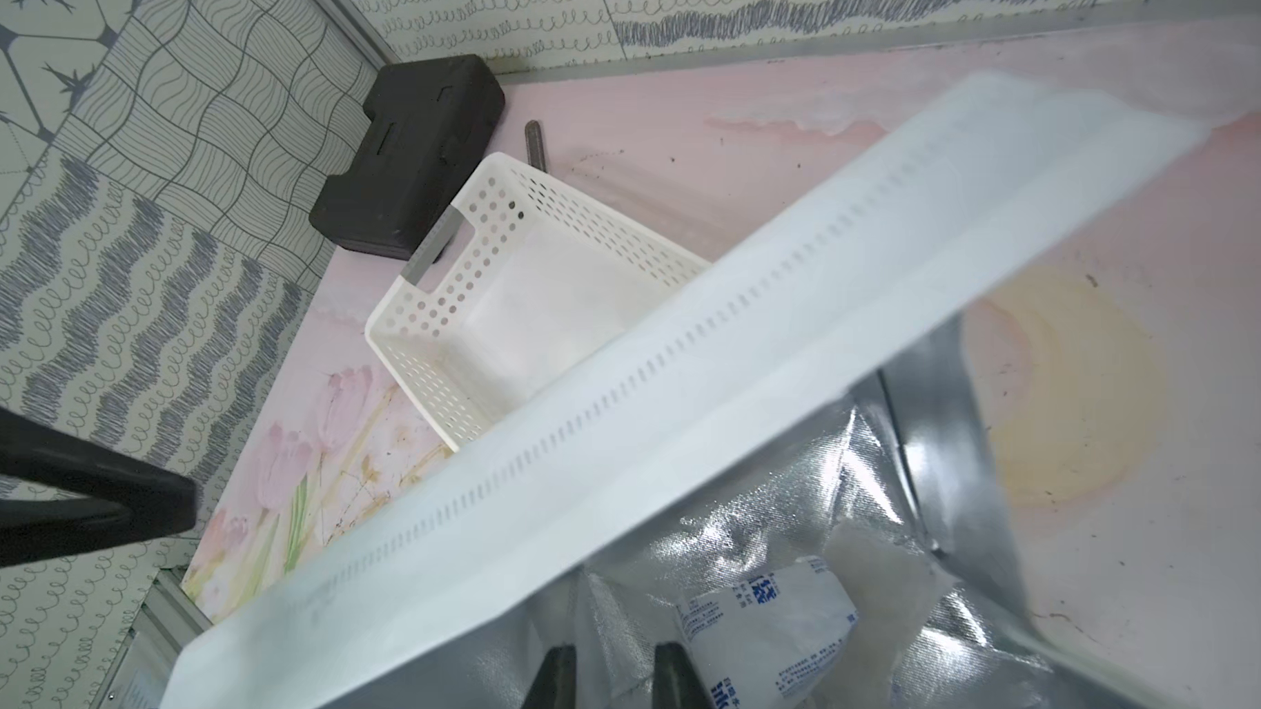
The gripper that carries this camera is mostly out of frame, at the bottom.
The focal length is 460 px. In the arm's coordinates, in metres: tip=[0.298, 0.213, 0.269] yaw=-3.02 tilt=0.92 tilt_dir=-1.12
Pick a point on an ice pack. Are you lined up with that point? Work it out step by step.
Ice pack: at (766, 646)
Going straight down, the gripper lands at: (742, 631)
Gap right in the picture: about 0.012 m
Gap up in the picture: about -0.007 m
Picture right, in the arm's axes = (cos(yaw), sin(yaw)) = (cos(-3.02), sin(-3.02)) = (-0.993, -0.121)
Picture up, in the arm's axes = (-sin(yaw), cos(yaw)) = (0.121, -0.993)
Move = gap right * picture right + gap up * picture up = 0.012 * (-0.993, -0.121) + (-0.007) * (0.121, -0.993) = (-0.013, 0.005) m
Target = tip + move = (0.298, 0.213) + (-0.013, 0.005) = (0.285, 0.218) m
Length of the move = sqrt((-0.013)^2 + 0.005^2) = 0.014 m
Lined up (within 0.02 m)? 0.014 < 0.02, so yes
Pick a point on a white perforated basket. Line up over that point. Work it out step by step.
White perforated basket: at (526, 309)
Going straight down, the gripper lands at: (742, 631)
Gap right in the picture: about -0.197 m
Gap up in the picture: about 0.276 m
Picture right, in the arm's axes = (cos(yaw), sin(yaw)) = (cos(-3.02), sin(-3.02)) = (-0.993, -0.121)
Picture up, in the arm's axes = (-sin(yaw), cos(yaw)) = (0.121, -0.993)
Move = gap right * picture right + gap up * picture up = -0.197 * (-0.993, -0.121) + 0.276 * (0.121, -0.993) = (0.229, -0.250) m
Target = tip + move = (0.298, 0.213) + (0.229, -0.250) = (0.527, -0.037) m
Length of the move = sqrt(0.229^2 + (-0.250)^2) = 0.339 m
Lined up to begin with (within 0.02 m)? 0.339 >= 0.02, so no
